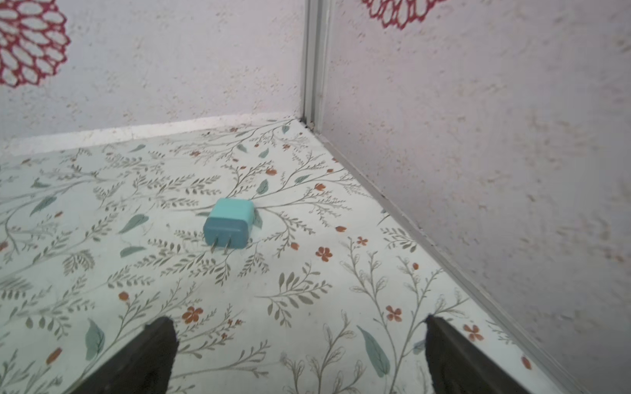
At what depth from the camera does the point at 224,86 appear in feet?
1.541

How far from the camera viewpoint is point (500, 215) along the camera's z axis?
274 mm

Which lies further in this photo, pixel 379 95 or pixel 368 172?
pixel 368 172

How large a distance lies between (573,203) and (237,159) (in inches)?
14.70

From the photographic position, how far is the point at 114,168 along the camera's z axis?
0.345 meters

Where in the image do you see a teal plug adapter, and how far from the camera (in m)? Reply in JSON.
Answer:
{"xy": [230, 223], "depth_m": 0.251}

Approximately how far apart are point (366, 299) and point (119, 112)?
1.565 ft

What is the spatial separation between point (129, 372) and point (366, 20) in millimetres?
443

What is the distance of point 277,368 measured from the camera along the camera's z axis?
188 millimetres

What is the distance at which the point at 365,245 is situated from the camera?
0.281 meters

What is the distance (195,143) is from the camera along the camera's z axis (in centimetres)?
41.2

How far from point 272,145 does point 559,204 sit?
1.147ft

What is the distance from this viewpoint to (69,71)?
1.183ft

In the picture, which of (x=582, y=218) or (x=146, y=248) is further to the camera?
(x=146, y=248)

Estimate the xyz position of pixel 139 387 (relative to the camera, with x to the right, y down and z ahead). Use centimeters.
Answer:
(-5.4, 5.4, 7.7)

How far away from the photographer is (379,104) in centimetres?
39.3

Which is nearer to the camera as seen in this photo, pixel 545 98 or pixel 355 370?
pixel 355 370

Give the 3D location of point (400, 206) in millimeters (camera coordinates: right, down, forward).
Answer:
(127, 12, 399)
